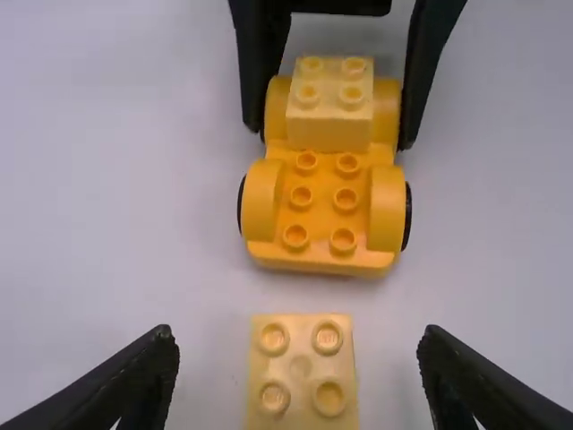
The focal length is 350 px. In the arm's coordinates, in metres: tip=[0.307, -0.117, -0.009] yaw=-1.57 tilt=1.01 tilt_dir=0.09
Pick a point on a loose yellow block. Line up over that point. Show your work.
Loose yellow block: pixel (301, 368)
Where the gripper would land: (301, 353)
Gap right in the picture ≈ 0.000 m
Gap up in the picture ≈ -0.005 m
Picture right, in the arm's axes = (cos(yaw), sin(yaw)) = (cos(-1.57), sin(-1.57)) = (0.001, -1.000)
Picture up, in the arm's axes = (-sin(yaw), cos(yaw)) = (1.000, 0.001)
Move = gap right × picture right + gap up × picture up = 0.000 × (0.001, -1.000) + (-0.005) × (1.000, 0.001) = (-0.005, 0.000) m
Target = tip + move = (0.307, -0.117) + (-0.005, 0.000) = (0.302, -0.117) m
Length of the move = √((-0.005)² + 0.000²) = 0.005 m
Lined up before moving (within 0.02 m)? 0.005 < 0.02, so yes
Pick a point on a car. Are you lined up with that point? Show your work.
Car: pixel (322, 256)
Where the gripper would land: (301, 353)
Gap right in the picture ≈ 0.007 m
Gap up in the picture ≈ 0.031 m
Picture right, in the arm's axes = (cos(yaw), sin(yaw)) = (cos(-1.57), sin(-1.57)) = (0.001, -1.000)
Picture up, in the arm's axes = (-sin(yaw), cos(yaw)) = (1.000, 0.001)
Move = gap right × picture right + gap up × picture up = 0.007 × (0.001, -1.000) + 0.031 × (1.000, 0.001) = (0.031, -0.007) m
Target = tip + move = (0.307, -0.117) + (0.031, -0.007) = (0.338, -0.124) m
Length of the move = √(0.031² + (-0.007)²) = 0.032 m
Lined up (within 0.02 m)? 0.032 ≥ 0.02, so no
